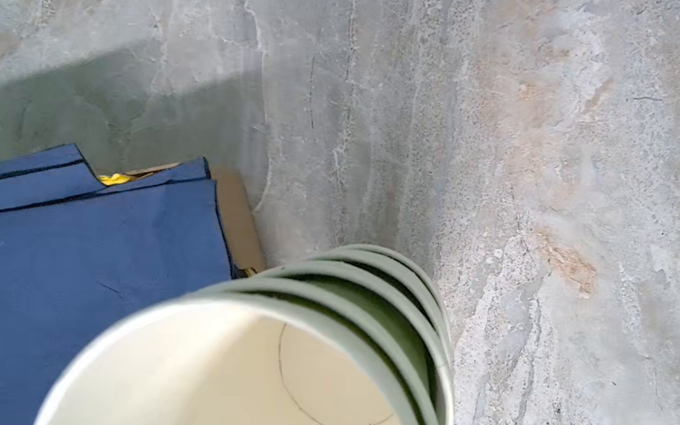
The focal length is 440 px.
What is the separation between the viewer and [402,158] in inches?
12.10

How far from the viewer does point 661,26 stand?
27.3 cm

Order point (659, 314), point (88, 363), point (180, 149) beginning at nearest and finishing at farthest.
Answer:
1. point (88, 363)
2. point (659, 314)
3. point (180, 149)

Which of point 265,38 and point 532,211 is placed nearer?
point 532,211

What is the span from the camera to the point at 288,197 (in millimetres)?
323

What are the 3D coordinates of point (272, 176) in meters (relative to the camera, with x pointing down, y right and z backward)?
(-0.022, -0.043, -0.325)

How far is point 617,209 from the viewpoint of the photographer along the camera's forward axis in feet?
0.907

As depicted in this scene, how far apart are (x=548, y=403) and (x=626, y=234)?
0.123 meters

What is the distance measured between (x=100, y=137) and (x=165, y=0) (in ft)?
0.323

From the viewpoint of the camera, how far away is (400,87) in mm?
309

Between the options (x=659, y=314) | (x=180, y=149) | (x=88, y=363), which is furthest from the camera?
(x=180, y=149)

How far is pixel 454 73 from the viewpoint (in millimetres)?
301

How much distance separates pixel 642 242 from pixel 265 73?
0.281 metres

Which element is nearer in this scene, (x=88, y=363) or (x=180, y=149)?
(x=88, y=363)

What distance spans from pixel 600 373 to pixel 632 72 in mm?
195

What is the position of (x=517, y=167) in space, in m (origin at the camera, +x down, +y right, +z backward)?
(-0.029, 0.123, -0.291)

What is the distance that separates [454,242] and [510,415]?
0.119m

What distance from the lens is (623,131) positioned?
27.7 centimetres

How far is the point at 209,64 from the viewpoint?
0.336 meters

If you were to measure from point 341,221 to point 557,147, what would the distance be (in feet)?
0.512

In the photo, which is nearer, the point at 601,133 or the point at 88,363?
the point at 88,363

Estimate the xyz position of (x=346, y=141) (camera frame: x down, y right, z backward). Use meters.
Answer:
(-0.045, 0.008, -0.315)

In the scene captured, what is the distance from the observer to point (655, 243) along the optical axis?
10.64 inches
